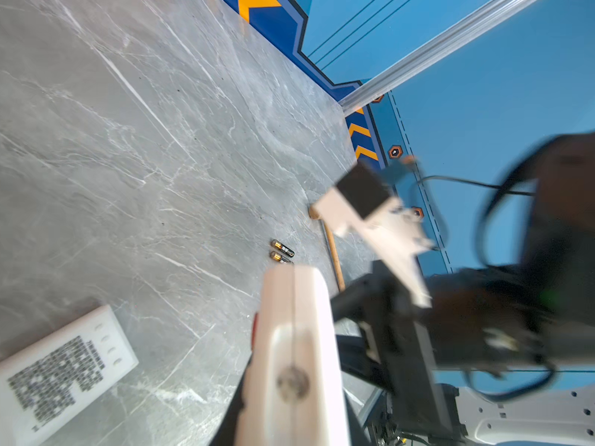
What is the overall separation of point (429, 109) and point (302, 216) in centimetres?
58.4

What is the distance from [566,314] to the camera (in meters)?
0.122

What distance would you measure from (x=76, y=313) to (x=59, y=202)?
0.078 meters

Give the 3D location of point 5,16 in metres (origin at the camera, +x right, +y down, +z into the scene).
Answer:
(-0.229, -0.151, 0.184)

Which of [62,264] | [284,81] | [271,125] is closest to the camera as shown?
[62,264]

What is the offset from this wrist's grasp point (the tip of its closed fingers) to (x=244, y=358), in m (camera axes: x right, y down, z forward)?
(-0.055, 0.090, 0.183)

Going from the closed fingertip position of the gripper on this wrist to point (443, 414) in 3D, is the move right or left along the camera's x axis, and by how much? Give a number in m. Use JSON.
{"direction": "right", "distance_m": 0.085}

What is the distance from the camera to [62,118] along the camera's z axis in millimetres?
198

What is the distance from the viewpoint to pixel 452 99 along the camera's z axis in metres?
0.729

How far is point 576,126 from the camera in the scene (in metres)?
0.592

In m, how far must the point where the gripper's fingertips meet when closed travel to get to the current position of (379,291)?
0.098

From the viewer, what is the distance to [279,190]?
41.9 centimetres

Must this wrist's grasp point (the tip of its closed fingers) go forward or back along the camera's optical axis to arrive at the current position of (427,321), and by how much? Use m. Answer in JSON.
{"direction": "forward", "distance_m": 0.069}

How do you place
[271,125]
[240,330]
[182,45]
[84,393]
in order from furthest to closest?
[271,125]
[182,45]
[240,330]
[84,393]

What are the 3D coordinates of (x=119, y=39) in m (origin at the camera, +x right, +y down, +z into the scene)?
(-0.190, -0.183, 0.256)

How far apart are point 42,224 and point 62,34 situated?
167mm

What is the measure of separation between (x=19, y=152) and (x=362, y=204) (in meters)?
0.243

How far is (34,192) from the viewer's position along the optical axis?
17.2 centimetres

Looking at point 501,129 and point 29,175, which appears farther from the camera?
point 501,129

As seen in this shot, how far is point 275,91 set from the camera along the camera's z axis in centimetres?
50.0

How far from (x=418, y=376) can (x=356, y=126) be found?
2.791 ft

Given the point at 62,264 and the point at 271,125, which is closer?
the point at 62,264

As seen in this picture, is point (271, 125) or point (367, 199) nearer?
point (367, 199)

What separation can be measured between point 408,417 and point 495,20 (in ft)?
2.982

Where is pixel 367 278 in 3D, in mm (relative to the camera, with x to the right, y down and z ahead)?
(54, 41, 198)

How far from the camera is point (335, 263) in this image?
488 mm

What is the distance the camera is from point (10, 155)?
167mm
